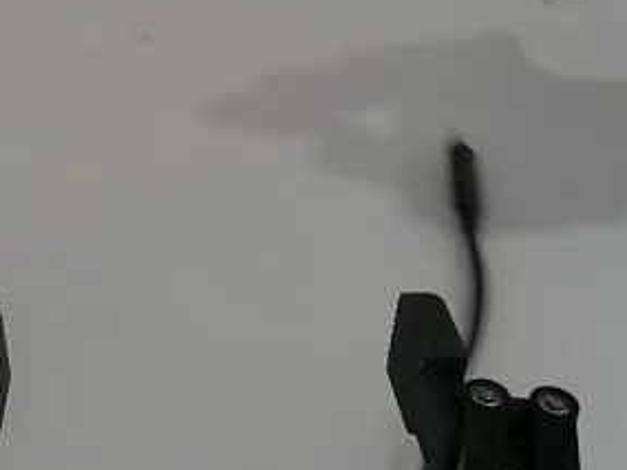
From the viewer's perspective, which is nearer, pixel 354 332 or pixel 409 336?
pixel 409 336

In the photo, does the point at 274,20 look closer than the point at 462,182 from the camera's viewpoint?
No

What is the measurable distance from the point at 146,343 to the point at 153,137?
0.11 m

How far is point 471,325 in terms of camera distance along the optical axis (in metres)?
0.30

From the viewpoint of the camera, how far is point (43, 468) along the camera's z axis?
0.29 metres

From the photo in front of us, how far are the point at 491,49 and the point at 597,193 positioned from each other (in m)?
0.09

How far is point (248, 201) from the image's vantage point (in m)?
0.35

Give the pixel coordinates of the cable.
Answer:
(475, 259)

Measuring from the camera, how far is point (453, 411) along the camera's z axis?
160mm

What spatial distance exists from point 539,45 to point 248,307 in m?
0.17

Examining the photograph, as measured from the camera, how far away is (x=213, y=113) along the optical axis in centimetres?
39.4

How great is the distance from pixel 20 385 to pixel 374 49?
0.704 feet

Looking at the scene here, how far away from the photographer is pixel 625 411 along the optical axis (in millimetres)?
279

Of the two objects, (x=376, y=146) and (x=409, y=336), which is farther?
(x=376, y=146)

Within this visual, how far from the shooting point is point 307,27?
1.391 feet

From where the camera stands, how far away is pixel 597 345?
0.29m

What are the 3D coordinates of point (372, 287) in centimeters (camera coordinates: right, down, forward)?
(2.0, 1.9, 32.0)

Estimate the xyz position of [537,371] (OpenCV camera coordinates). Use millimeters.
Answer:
(70, 44, 291)
